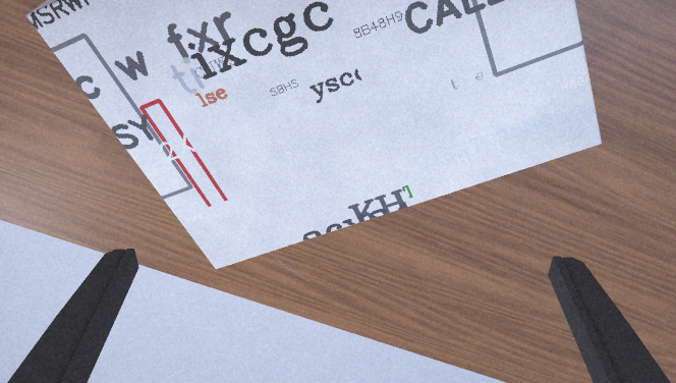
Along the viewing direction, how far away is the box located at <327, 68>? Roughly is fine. 210 mm
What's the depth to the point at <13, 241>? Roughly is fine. 1253 mm
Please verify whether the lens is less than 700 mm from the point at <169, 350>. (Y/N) N
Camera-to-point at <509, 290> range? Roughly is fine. 369 mm
